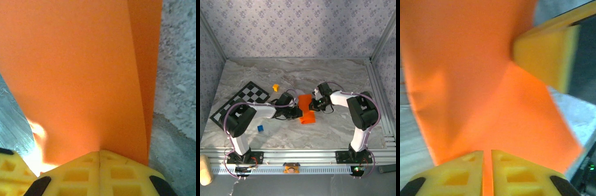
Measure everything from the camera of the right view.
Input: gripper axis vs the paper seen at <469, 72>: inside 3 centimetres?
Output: No
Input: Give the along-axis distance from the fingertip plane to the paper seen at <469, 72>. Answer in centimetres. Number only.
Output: 1.8
